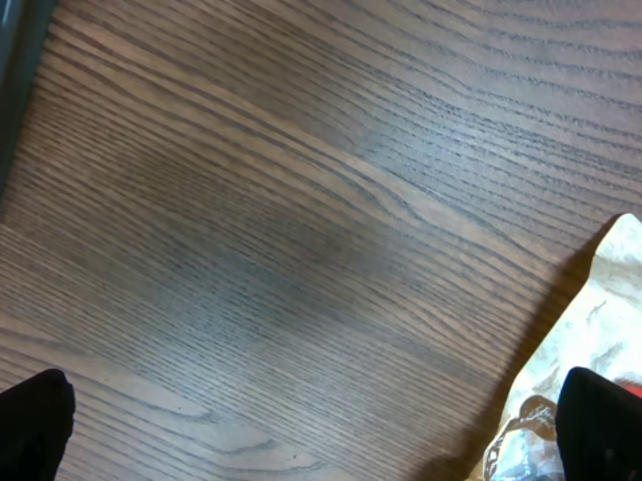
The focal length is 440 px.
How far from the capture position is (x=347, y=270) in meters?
0.225

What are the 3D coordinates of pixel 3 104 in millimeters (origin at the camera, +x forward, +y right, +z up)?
(189, -145, 62)

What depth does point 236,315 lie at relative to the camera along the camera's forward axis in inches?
9.09

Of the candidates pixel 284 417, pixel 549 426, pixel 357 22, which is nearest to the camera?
pixel 549 426

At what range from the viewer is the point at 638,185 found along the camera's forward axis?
8.42 inches

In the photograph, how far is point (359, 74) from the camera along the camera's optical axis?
0.204 metres

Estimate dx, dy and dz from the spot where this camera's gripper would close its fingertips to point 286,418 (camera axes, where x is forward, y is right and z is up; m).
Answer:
(0.150, -0.014, -0.067)

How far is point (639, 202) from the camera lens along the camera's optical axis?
0.708ft

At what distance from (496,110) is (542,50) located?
32mm

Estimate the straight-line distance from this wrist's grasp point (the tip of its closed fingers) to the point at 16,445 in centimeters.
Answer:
5.4

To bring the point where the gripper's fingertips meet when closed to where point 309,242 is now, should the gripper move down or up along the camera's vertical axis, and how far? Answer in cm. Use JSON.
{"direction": "up", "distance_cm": 3.3}

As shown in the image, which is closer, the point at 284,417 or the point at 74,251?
the point at 74,251

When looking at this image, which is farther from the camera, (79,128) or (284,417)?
(284,417)

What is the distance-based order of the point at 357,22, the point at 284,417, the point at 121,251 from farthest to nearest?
the point at 284,417, the point at 121,251, the point at 357,22

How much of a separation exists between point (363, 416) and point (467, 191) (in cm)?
13.4

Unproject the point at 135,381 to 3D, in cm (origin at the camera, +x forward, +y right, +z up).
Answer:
(24.1, -10.5, -8.0)

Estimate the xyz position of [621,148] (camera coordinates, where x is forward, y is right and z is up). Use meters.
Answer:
(0.210, 0.142, 0.043)

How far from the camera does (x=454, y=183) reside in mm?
215

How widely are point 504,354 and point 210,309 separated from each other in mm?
159

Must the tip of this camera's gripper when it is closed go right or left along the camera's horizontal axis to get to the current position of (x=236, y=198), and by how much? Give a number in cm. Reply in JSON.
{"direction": "left", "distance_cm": 3.7}

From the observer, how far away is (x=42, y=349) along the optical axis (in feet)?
0.777

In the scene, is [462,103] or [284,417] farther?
[284,417]

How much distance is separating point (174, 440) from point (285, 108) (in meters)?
0.197

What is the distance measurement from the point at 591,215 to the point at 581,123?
0.045m

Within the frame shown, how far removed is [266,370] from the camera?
238mm

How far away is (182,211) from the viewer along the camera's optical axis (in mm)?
219

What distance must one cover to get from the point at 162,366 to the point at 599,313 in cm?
22.4
